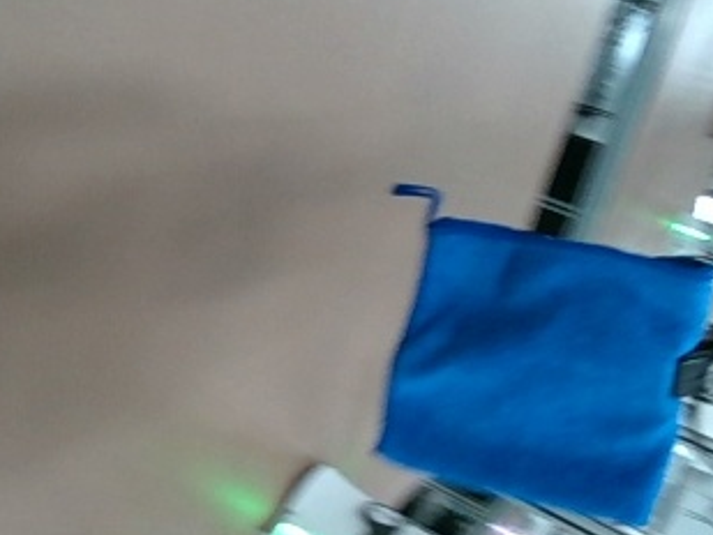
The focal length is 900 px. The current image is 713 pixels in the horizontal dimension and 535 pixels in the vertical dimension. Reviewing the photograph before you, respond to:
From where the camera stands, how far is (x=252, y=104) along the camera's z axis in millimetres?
757

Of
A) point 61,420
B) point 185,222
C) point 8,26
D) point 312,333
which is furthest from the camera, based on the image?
point 312,333

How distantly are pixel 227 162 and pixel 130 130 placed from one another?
133mm

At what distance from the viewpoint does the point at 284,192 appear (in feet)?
2.83

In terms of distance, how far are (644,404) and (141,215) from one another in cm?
38.2

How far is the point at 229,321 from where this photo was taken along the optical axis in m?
0.85

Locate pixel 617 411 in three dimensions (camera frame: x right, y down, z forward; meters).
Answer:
(0.155, 0.087, 0.539)

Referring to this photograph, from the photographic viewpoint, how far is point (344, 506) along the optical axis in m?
1.18

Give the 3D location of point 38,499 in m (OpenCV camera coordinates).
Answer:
(-0.254, 0.185, 0.685)

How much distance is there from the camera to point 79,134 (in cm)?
59.1

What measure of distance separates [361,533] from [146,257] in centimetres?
59.7

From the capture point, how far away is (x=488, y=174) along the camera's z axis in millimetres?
1378

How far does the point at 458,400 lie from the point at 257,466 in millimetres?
527

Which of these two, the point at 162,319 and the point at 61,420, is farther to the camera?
the point at 162,319

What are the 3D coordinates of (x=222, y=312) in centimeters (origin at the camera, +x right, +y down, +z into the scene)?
(-12.6, 4.3, 83.4)

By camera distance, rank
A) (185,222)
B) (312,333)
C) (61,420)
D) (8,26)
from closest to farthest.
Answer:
(8,26), (61,420), (185,222), (312,333)

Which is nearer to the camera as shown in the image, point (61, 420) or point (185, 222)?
point (61, 420)

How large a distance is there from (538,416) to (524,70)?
89.2 cm

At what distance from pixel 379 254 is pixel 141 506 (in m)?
0.45

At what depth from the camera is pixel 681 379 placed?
53.3cm

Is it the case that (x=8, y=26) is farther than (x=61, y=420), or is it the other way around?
(x=61, y=420)

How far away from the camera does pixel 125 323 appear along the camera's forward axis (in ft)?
2.32

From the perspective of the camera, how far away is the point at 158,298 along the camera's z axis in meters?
0.73
